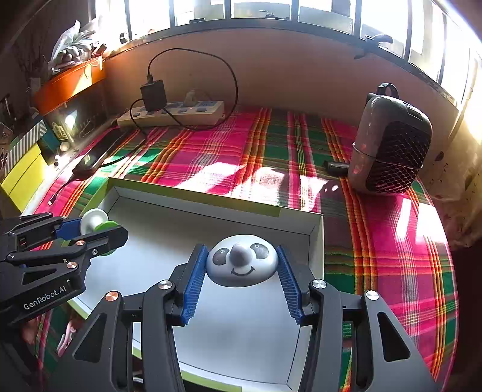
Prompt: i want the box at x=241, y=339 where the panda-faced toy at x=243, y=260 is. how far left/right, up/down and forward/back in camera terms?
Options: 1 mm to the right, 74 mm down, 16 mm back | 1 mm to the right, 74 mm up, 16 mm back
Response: 1 mm to the right, 74 mm up, 16 mm back

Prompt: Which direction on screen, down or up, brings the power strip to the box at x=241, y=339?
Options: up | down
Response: down

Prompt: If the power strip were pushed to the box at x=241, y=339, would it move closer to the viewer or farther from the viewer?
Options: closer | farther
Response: closer

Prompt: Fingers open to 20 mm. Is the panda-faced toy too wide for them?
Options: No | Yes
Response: Yes

